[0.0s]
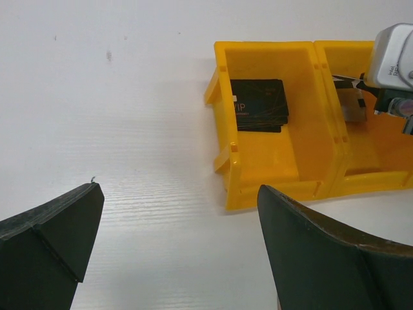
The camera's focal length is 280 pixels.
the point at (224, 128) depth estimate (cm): 32
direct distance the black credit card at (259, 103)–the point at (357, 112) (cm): 14
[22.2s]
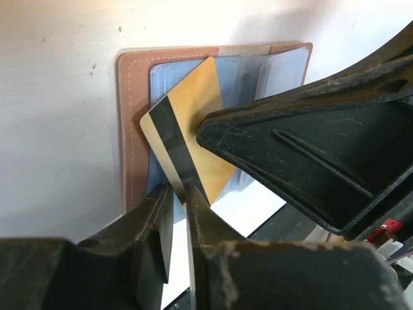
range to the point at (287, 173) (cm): 13
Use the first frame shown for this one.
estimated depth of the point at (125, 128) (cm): 34
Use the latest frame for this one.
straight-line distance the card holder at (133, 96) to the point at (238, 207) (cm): 15
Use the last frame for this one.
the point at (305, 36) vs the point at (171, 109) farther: point at (305, 36)
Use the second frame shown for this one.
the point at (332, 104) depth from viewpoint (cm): 11
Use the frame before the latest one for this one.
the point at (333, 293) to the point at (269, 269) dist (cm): 27
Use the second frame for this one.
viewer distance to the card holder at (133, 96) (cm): 12
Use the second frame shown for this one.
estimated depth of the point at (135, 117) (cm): 12
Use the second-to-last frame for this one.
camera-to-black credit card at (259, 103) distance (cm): 37
